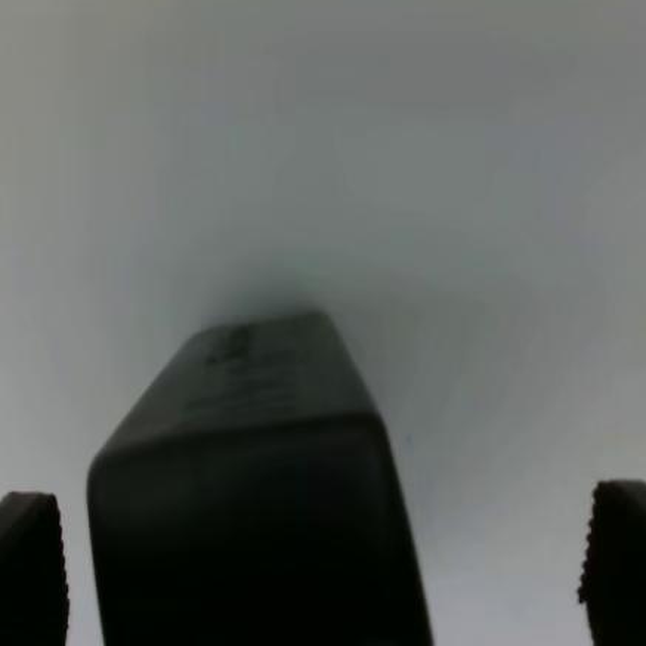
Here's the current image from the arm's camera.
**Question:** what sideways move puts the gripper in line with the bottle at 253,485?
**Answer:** 0.009 m left

